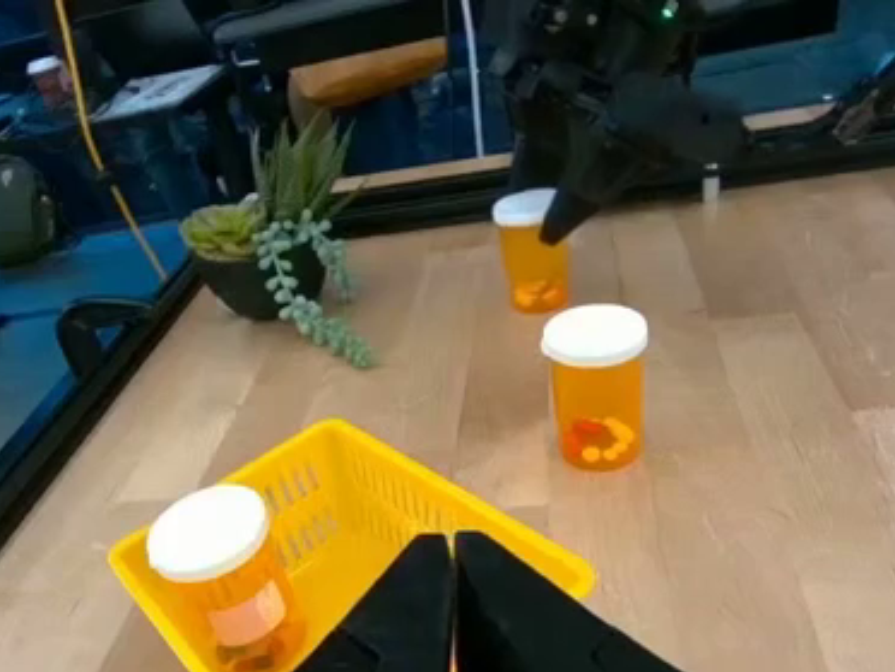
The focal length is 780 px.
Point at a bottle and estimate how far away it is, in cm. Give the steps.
Position in the image: (212, 574)
Opposite edges: (182, 599), (282, 564)
Span in pixels = √((282 − 182)² + (599 − 564)²) = 106 px
Real span ≈ 3.7 cm
Distance = focal length × real span / span in pixels = 780 × 3.7 / 106 = 27.2 cm
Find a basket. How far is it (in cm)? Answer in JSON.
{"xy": [321, 492], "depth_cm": 34.9}
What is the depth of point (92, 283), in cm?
320.0
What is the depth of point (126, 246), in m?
3.502
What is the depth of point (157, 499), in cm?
42.3
